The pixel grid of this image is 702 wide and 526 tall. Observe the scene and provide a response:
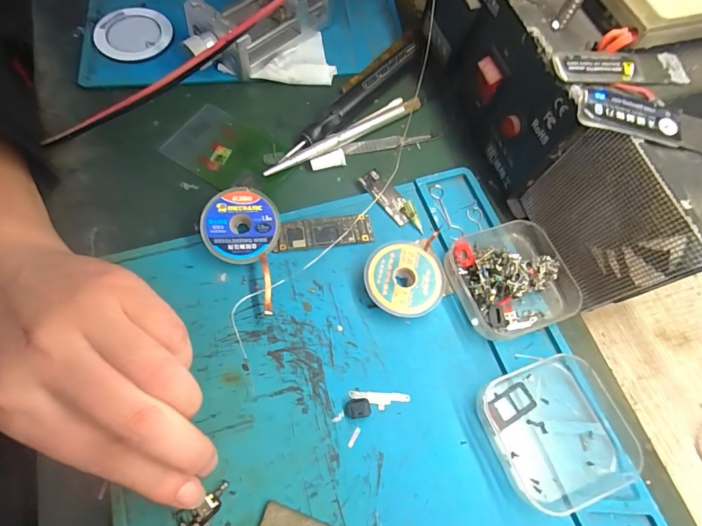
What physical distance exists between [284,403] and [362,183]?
145 mm

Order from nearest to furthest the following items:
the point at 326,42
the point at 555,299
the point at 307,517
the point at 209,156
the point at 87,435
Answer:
the point at 87,435 < the point at 307,517 < the point at 555,299 < the point at 209,156 < the point at 326,42

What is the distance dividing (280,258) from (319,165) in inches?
2.90

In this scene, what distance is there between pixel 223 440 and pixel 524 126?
9.20 inches

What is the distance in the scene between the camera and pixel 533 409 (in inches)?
8.36

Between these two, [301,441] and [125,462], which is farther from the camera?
[301,441]

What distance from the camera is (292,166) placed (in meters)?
0.262

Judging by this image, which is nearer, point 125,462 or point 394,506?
point 125,462

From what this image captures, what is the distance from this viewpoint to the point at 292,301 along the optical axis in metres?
0.226

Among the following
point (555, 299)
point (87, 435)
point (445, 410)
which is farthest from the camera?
point (555, 299)

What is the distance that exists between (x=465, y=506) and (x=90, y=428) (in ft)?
0.562

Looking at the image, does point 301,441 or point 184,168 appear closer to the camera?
point 301,441

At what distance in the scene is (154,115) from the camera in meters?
0.271

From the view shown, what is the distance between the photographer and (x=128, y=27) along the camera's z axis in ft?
0.970

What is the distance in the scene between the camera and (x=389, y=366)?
0.218 meters

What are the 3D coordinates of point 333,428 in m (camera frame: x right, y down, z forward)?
(-0.010, 0.086, 0.203)

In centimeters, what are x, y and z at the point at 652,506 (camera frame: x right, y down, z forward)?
(14.5, 11.8, 20.0)

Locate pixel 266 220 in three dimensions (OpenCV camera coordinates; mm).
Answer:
(-51, -25, 233)

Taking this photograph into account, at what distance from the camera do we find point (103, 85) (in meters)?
0.274

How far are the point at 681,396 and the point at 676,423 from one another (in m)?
0.016

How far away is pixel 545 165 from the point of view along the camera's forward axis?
0.753 feet

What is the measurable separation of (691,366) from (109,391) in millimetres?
305

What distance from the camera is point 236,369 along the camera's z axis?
0.209 m
